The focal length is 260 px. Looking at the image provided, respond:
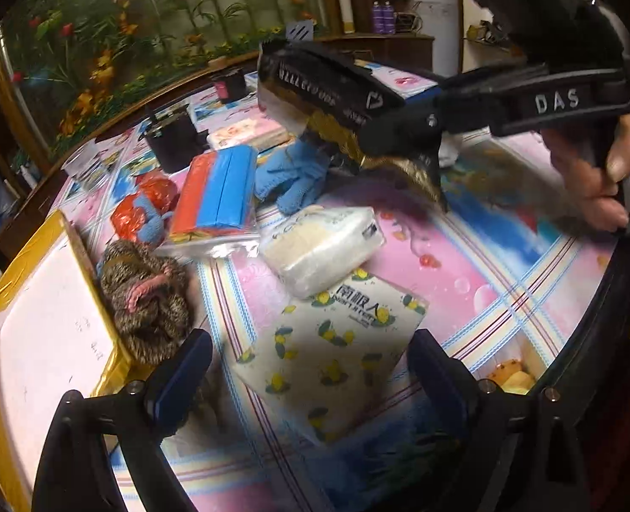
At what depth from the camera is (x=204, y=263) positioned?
0.167 m

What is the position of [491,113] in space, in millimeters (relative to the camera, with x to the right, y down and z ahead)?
(62, -50, 66)

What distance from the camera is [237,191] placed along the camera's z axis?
0.513ft

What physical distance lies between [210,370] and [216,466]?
0.173ft

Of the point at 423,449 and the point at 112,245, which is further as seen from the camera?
the point at 112,245

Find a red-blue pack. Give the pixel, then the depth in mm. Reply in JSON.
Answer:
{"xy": [219, 193], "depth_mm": 155}

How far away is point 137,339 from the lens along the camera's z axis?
0.325 feet

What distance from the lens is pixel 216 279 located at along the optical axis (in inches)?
6.19

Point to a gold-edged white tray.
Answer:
(45, 333)

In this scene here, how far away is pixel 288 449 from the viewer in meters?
0.093

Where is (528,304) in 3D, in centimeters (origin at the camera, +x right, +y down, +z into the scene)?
(12.4, 2.8, 11.2)

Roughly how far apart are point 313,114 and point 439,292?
0.368ft

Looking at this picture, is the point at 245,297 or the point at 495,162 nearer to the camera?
the point at 245,297

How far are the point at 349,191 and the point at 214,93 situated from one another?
19.97 inches

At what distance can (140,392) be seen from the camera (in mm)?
63

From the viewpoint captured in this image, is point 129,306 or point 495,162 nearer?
point 129,306

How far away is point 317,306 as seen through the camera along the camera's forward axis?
0.107 meters

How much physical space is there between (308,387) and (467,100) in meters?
0.123

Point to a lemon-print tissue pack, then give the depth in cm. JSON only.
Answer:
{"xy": [333, 354], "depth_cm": 9.3}

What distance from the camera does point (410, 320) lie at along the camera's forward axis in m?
0.101
